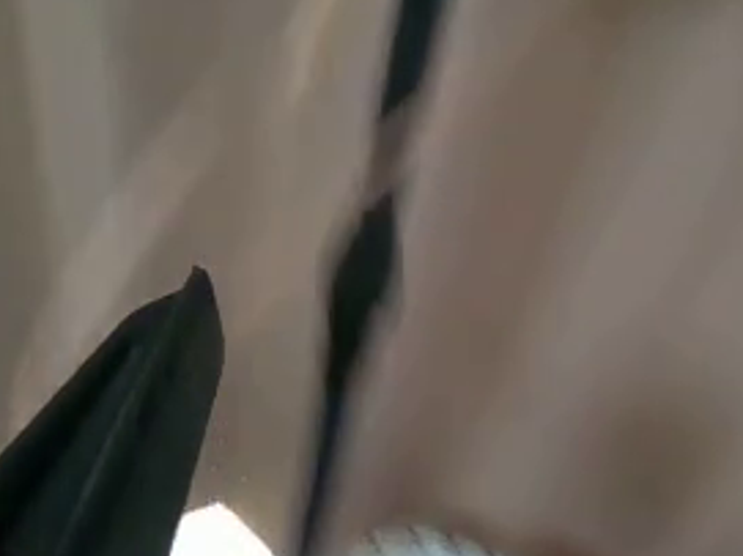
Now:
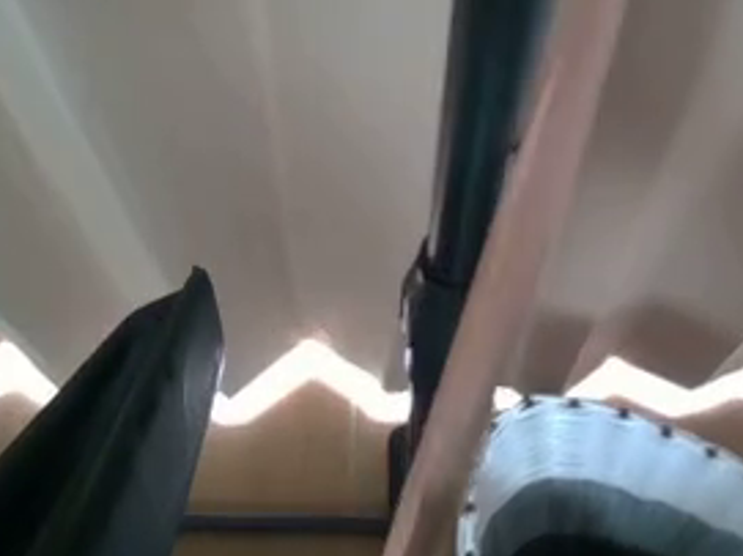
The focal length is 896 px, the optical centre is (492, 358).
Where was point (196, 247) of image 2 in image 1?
hidden
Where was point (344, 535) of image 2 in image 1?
out of view
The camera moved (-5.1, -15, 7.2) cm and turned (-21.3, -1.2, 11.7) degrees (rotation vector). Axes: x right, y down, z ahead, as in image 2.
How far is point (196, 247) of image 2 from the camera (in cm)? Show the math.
Match in image 1: hidden, so can't triangulate
Estimated depth ~ 75.5 cm
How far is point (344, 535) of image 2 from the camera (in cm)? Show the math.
Match in image 1: out of view, so can't triangulate
Estimated depth ~ 107.7 cm
